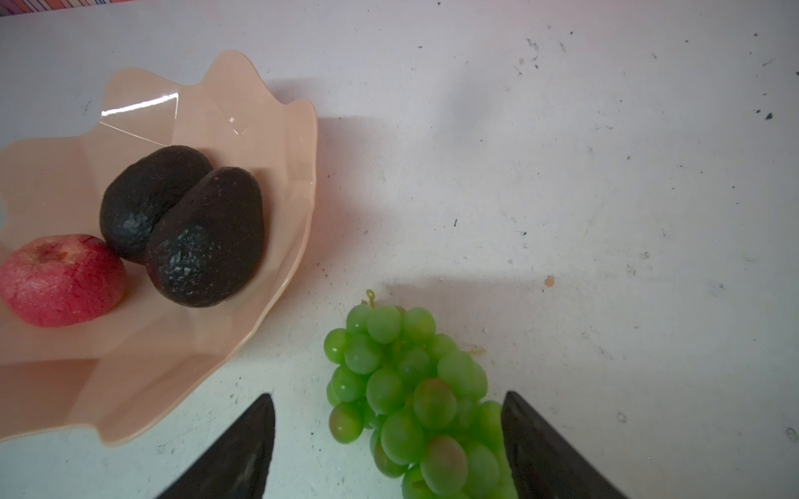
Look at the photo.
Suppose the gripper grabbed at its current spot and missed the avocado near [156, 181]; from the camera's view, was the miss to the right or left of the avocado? Right.
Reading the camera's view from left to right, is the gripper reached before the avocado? No.
